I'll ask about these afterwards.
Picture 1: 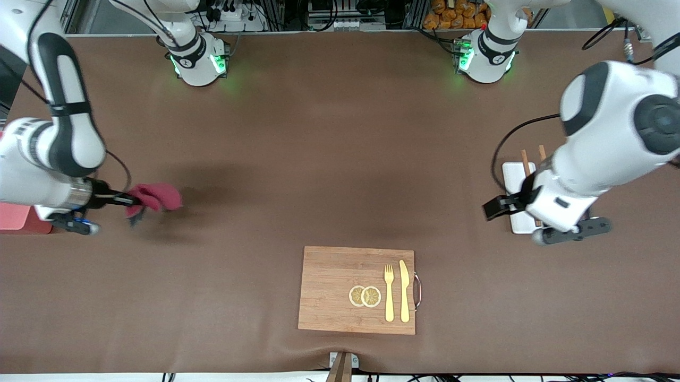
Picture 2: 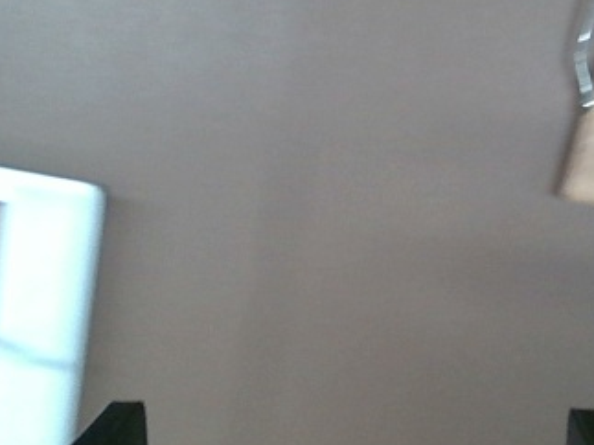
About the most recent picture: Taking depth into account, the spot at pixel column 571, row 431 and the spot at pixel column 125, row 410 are 91 millimeters apart.
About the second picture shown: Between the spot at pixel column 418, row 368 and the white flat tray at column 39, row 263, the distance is 276 millimeters.
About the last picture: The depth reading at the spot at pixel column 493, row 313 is 505 millimeters.
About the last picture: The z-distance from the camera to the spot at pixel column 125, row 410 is 152 millimeters.
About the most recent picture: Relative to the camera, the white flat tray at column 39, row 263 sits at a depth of 525 millimeters.
